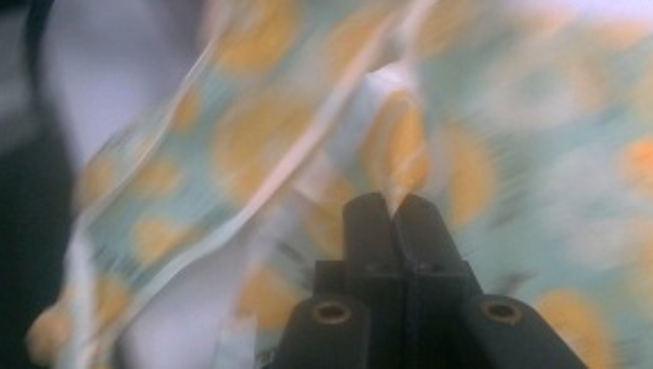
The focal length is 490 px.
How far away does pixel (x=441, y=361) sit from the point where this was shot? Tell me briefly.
Approximately 77 mm.

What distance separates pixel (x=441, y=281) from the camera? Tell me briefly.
I'd say 78 mm.

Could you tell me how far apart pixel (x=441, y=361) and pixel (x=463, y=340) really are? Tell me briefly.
10 mm

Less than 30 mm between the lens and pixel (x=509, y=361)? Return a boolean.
False

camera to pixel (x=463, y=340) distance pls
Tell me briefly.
I'd estimate 70 mm.

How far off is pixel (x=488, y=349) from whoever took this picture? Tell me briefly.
Roughly 64 mm from the viewpoint.

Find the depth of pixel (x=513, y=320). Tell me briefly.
Close to 71 mm.

